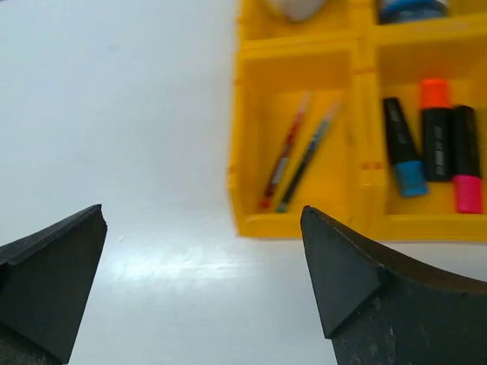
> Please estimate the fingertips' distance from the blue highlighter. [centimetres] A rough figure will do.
27 cm
